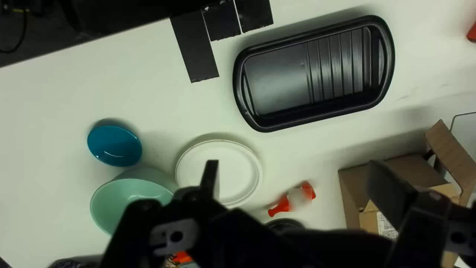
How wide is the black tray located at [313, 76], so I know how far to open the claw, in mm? 150
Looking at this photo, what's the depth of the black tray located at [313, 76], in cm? 45.9
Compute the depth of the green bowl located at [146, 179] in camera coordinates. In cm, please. 46.6
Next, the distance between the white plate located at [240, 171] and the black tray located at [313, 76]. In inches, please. 9.2
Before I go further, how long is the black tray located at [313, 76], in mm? 256
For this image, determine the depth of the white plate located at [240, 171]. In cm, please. 55.7
